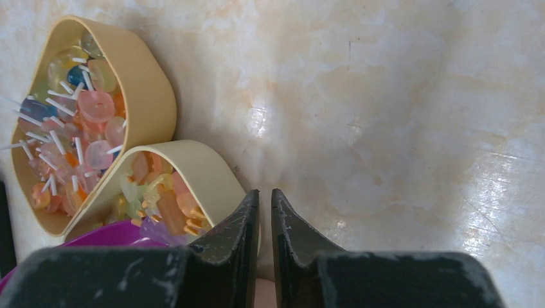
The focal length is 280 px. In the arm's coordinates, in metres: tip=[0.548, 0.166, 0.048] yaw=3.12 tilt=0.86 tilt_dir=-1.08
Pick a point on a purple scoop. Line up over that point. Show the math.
Purple scoop: pixel (118, 233)
Where the gripper would land: (282, 185)
Offset right in the image ≈ -0.120 m
Offset up in the image ≈ -0.046 m
Image right, in the arm's axes = (cos(yaw), sin(yaw)) = (cos(3.12), sin(3.12)) = (-1.000, 0.022)
Image up, in the arm's axes = (-sin(yaw), cos(yaw)) = (-0.022, -1.000)
Move = offset right × image right + offset up × image up = -0.120 × (-1.000, 0.022) + (-0.046) × (-0.022, -1.000) = (0.121, 0.043) m
New position = tip + move = (0.548, 0.166) + (0.121, 0.043) = (0.669, 0.209) m
Length of the move = √(0.121² + 0.043²) = 0.128 m
Lined up before the move (within 0.02 m)? 0.128 ≥ 0.02, so no
